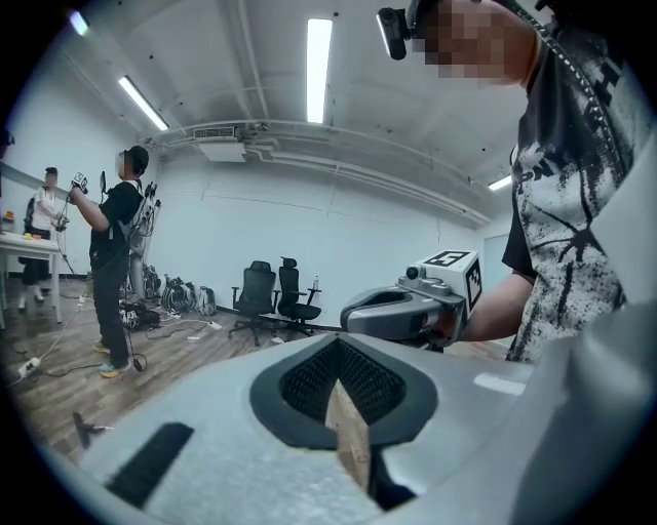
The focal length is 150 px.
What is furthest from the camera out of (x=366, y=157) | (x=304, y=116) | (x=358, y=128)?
(x=366, y=157)

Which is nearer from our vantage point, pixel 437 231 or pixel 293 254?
pixel 293 254

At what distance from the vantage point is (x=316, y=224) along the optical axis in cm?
269.7

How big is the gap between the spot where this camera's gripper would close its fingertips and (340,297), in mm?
2604

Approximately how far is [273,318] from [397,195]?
339.9 cm

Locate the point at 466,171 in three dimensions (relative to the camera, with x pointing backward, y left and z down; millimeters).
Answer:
(-2550, -2991, -1958)

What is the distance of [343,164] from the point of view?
2219 mm

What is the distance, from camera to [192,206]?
2.426 metres

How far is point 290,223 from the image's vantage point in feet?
8.669

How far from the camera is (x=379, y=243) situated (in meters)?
2.798

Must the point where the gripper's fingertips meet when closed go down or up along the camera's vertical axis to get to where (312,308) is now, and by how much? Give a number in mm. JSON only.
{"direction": "down", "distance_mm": 698}

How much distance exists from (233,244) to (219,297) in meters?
0.999

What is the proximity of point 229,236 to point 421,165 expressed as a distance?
152.68 inches

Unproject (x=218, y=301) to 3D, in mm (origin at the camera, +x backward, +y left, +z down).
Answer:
(-2351, 2062, 779)

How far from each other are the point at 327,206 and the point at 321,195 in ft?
0.841

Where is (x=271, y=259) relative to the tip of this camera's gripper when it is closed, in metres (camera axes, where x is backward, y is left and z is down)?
(-2.434, 1.063, -0.032)

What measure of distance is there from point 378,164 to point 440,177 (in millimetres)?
1506

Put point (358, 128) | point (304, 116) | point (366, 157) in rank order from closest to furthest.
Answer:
point (304, 116) < point (358, 128) < point (366, 157)

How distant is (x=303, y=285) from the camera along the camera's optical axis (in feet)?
8.443

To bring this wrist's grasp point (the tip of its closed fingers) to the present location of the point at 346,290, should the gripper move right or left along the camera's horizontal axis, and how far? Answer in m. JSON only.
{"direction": "right", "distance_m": 0.225}

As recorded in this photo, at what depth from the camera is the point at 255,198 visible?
2.603 metres

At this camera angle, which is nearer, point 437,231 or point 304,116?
point 304,116

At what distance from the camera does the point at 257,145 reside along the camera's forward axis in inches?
83.24

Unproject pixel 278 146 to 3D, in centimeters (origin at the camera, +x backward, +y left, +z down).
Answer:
(-220.8, 92.4, -191.8)

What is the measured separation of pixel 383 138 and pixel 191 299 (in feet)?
12.933

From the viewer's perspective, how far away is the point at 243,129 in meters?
1.947
